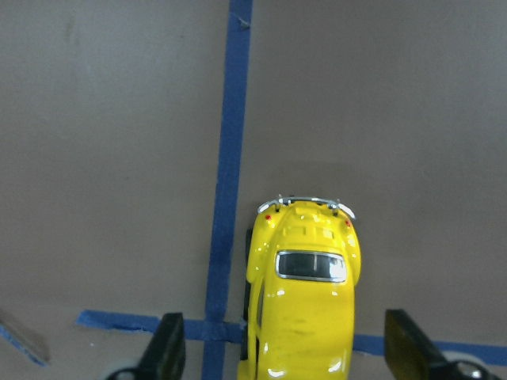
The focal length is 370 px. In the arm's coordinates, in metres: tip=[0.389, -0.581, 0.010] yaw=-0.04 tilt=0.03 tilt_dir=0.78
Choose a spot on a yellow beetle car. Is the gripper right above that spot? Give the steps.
Yellow beetle car: at (303, 267)
Going straight down, the gripper lands at: (283, 325)
Error right in the picture ≈ 0.006 m
Error up in the picture ≈ 0.031 m
Picture right, in the arm's axes = (cos(yaw), sin(yaw)) = (cos(-0.04), sin(-0.04)) = (0.999, -0.040)
Picture up, in the arm's axes = (-sin(yaw), cos(yaw)) = (0.040, 0.999)
Move = error right × picture right + error up × picture up = 0.006 × (0.999, -0.040) + 0.031 × (0.040, 0.999) = (0.007, 0.031) m
Goal = tip + move = (0.389, -0.581) + (0.007, 0.031) = (0.396, -0.550) m
Distance to move = √(0.007² + 0.031²) = 0.032 m
Lined up (within 0.02 m)? 0.032 ≥ 0.02, so no
